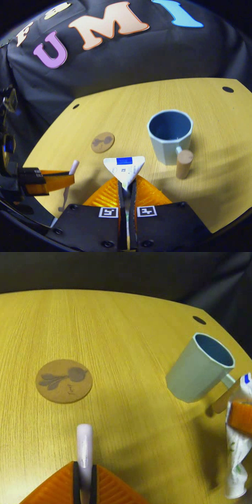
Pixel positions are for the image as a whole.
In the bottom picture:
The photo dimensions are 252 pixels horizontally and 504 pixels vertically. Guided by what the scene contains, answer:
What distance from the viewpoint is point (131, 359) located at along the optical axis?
30.6cm

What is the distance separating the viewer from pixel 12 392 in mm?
198

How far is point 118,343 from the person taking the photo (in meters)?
0.328

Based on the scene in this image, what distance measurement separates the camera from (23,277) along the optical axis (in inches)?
14.48

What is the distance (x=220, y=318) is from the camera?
703 millimetres

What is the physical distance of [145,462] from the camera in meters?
0.189

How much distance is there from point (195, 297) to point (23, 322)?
649 millimetres

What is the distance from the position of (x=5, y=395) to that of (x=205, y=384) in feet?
0.904

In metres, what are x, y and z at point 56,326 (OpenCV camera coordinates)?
(-0.134, -0.121, 0.321)

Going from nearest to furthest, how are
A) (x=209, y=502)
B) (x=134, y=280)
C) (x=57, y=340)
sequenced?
(x=209, y=502), (x=57, y=340), (x=134, y=280)

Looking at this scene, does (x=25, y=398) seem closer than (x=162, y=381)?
Yes

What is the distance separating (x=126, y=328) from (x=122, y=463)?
307mm

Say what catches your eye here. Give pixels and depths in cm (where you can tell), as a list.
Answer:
- pale toothbrush (84, 445): 12.6 cm
- cup (200, 367): 22.2 cm
- hanging tube (238, 459)
- round brown coaster (64, 381)

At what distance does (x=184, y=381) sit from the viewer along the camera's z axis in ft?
0.825

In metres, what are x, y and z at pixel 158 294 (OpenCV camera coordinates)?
(0.135, -0.350, 0.584)

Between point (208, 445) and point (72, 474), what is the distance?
21.3 centimetres

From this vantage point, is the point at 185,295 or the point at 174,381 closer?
the point at 174,381

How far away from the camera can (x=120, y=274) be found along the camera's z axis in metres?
0.477
